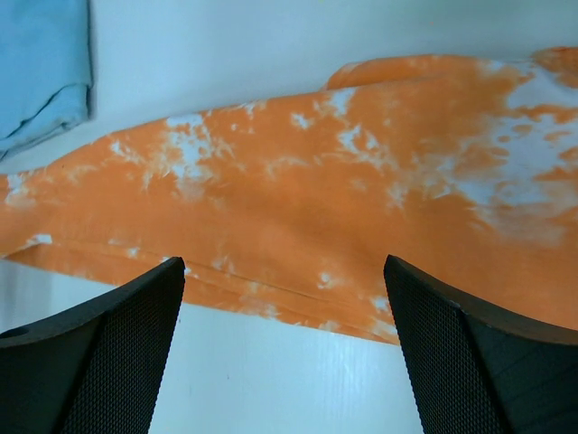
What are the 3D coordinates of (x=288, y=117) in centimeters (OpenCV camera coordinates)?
(0.1, -7.5, 26.5)

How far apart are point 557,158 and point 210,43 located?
1.083 ft

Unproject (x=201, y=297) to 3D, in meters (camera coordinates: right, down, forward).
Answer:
(-0.087, 0.081, 0.360)

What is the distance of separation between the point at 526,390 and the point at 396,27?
0.918 ft

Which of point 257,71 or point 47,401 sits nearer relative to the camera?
point 47,401

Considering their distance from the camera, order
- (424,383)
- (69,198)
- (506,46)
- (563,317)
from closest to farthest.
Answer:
1. (424,383)
2. (563,317)
3. (506,46)
4. (69,198)

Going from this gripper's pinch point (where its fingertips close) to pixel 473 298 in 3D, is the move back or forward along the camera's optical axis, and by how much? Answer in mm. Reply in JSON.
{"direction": "back", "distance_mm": 49}

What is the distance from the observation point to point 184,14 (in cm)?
39.5

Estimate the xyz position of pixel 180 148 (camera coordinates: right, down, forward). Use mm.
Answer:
(-106, -68, 349)

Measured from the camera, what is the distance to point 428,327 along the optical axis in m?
0.107

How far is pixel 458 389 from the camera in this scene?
88 mm

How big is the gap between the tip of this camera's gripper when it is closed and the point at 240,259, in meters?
0.189

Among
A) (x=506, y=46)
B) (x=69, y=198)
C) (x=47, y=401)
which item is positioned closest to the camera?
(x=47, y=401)

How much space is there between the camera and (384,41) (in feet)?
0.911

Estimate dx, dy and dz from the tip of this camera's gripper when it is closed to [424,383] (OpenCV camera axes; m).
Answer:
(0.045, 0.032, -0.038)

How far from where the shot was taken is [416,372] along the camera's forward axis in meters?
0.117

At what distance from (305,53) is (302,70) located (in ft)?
0.050

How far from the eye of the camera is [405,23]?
269mm

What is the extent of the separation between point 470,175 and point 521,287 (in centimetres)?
6.9

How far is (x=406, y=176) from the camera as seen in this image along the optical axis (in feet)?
0.759

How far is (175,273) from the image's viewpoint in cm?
14.0

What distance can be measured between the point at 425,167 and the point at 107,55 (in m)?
0.449

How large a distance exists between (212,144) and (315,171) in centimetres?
10.4

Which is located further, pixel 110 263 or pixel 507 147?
pixel 110 263

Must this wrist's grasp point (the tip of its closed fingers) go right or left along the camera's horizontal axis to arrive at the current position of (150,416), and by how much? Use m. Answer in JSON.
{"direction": "left", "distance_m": 0.043}

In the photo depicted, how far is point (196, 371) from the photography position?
370 millimetres

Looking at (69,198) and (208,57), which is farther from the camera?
(69,198)
